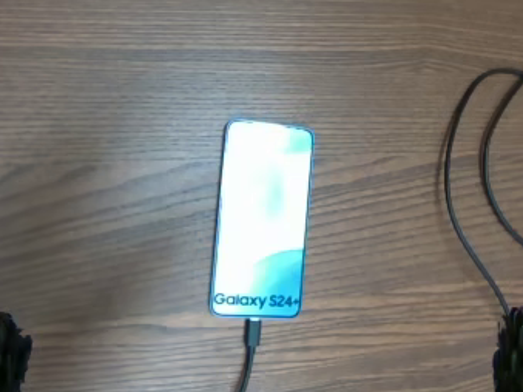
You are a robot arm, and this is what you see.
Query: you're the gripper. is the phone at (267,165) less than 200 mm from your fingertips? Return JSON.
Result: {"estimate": false}
